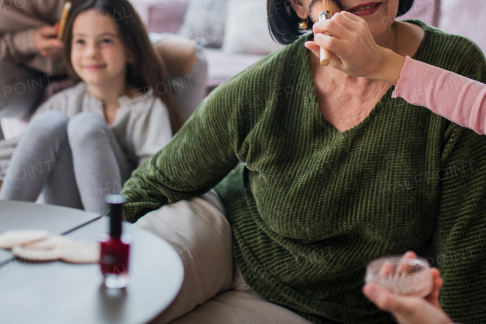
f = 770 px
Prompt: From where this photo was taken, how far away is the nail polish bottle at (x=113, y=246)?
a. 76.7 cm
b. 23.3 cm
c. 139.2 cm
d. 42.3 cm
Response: a

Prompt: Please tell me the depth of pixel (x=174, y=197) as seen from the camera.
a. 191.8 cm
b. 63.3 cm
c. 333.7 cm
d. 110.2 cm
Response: d

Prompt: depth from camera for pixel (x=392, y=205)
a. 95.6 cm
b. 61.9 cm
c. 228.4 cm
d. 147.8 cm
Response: a

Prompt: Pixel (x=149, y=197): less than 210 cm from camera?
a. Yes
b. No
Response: a

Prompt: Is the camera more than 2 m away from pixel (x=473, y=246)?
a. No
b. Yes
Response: a

